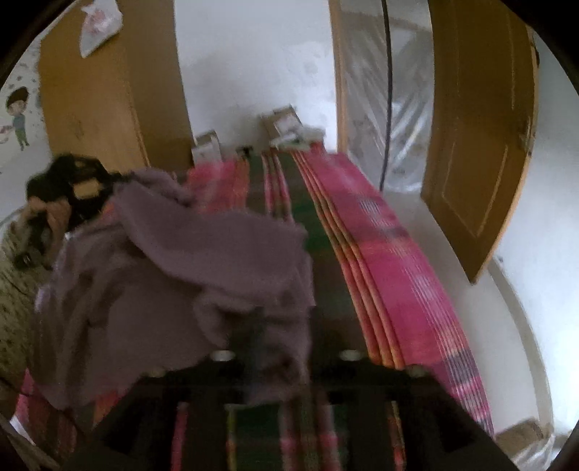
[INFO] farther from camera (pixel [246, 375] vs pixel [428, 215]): pixel [428, 215]
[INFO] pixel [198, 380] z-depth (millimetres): 70
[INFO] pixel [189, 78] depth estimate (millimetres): 1003
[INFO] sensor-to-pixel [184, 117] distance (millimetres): 1034
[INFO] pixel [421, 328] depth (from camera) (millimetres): 166
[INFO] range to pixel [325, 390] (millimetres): 66
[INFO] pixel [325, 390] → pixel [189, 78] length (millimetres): 1651
